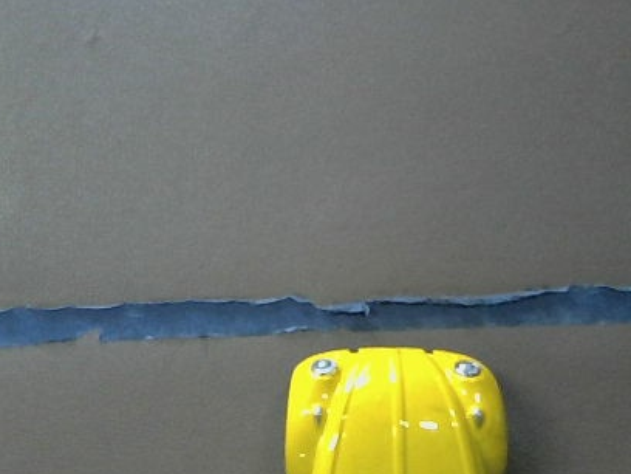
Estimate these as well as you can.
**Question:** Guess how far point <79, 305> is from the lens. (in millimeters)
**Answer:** About 189 mm.

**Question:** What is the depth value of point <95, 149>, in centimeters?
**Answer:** Depth: 19.7 cm.

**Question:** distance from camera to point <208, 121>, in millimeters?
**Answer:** 195 mm or so.

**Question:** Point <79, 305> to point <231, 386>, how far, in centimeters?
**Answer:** Estimated: 4.5 cm.

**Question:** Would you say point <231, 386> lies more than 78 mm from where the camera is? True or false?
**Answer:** True

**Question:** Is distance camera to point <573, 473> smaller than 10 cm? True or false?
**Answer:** False

